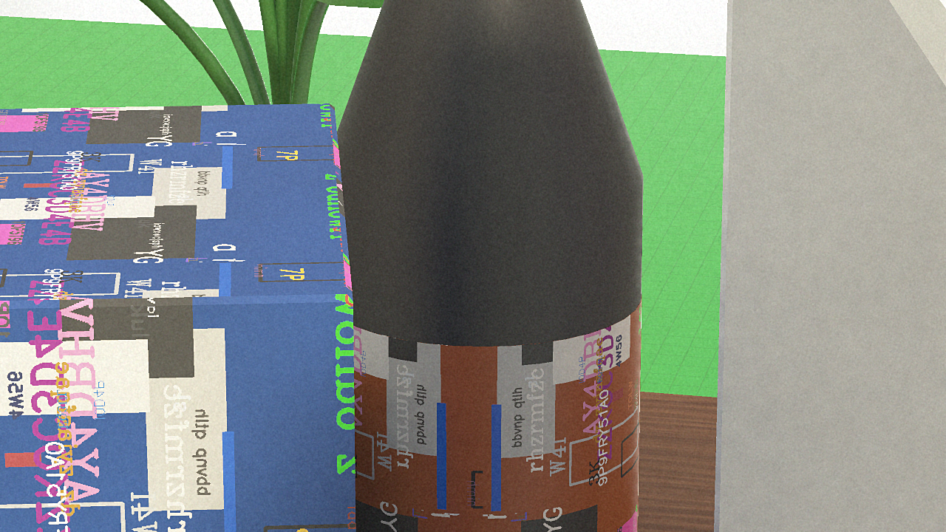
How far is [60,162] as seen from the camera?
47.0cm

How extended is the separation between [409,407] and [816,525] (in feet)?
0.391

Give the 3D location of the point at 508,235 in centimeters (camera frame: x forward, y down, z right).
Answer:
(58.3, -0.5, 0.6)

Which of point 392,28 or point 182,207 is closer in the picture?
point 182,207

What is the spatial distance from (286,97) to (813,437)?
0.328 metres

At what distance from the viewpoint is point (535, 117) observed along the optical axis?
584 mm

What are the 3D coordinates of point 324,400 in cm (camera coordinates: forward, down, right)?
(41.8, 1.7, -1.9)

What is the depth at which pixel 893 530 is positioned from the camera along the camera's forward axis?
497mm

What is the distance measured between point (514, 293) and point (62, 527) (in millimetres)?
179

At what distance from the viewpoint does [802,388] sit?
0.489 metres

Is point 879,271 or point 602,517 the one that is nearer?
point 879,271

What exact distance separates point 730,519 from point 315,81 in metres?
4.382

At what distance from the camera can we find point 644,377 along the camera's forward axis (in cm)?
365.4

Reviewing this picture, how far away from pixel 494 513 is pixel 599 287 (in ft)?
0.150

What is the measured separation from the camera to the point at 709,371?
3672 millimetres

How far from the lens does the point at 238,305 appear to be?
413mm

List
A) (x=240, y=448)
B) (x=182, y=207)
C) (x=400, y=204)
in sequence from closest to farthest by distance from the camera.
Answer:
(x=240, y=448), (x=182, y=207), (x=400, y=204)

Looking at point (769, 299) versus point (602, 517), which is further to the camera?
point (602, 517)

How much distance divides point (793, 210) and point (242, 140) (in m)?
0.081

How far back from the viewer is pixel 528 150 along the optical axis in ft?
1.914

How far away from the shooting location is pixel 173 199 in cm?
45.3

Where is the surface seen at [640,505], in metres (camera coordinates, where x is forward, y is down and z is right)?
(0.819, 0.060, 0.042)

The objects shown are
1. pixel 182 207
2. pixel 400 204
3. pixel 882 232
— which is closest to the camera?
pixel 182 207
